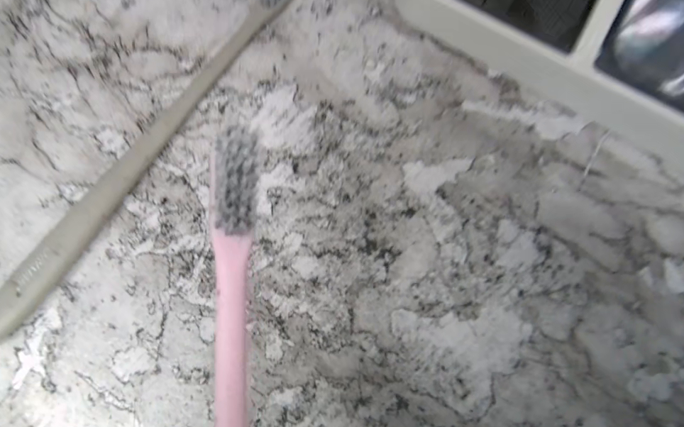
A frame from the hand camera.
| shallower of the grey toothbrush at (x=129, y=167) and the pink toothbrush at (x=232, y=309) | The pink toothbrush |
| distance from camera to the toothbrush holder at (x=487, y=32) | 19.8 cm |
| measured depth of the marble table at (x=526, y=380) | 18.5 cm |
